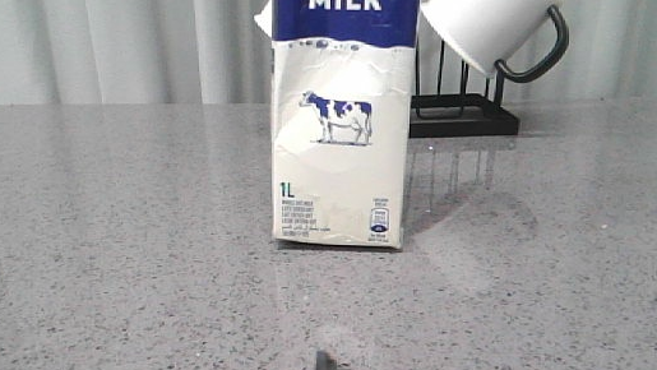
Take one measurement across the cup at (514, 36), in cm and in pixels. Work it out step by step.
True size ≈ 10.3 cm
Edges: (440, 36), (568, 36)
Size in pixels = 568 − 440 = 128 px
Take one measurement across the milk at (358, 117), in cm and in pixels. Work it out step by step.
True size ≈ 7.2 cm
Edges: (272, 117), (408, 118)
Size in pixels = √((408 − 272)² + (118 − 117)²) = 136 px
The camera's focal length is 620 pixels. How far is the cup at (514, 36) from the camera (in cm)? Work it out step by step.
Distance from the camera = focal length × true size / size in pixels = 620 × 10.3 / 128 = 49.9 cm
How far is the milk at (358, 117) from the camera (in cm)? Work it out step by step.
Distance from the camera = focal length × true size / size in pixels = 620 × 7.2 / 136 = 32.8 cm
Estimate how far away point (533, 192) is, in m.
0.449
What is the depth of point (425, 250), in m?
0.361
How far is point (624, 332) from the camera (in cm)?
27.8
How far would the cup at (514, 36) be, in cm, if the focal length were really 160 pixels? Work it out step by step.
Distance from the camera = focal length × true size / size in pixels = 160 × 10.3 / 128 = 12.9 cm
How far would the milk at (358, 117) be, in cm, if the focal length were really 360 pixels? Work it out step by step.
Distance from the camera = focal length × true size / size in pixels = 360 × 7.2 / 136 = 19.1 cm
